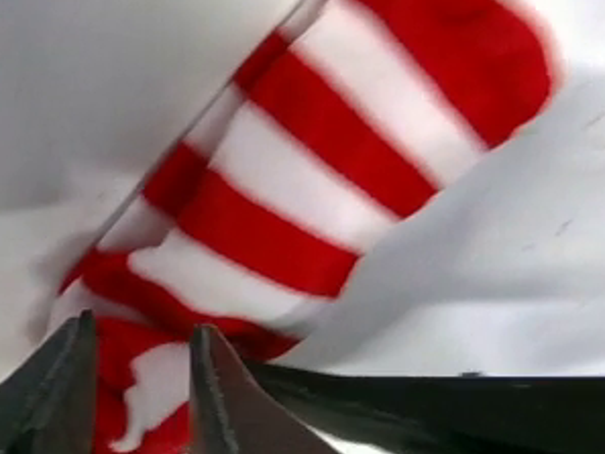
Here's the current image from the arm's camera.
**Question:** Range to the spot at pixel (569, 310)? Give it in centimetres. Answer in JSON.
**Answer:** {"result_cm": 36.3}

**Question:** Find the depth of the spot at pixel (78, 206). Give it in centimetres. Answer in JSON.
**Answer:** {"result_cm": 17.0}

**Question:** Estimate the camera's range to the spot at pixel (298, 265). Give it in centimetres. Answer in JSON.
**Answer:** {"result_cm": 19.9}

**Question:** Checking: how far is the spot at pixel (339, 51) from my camera right now? Give it in centimetres. Answer in JSON.
**Answer:** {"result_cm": 17.5}

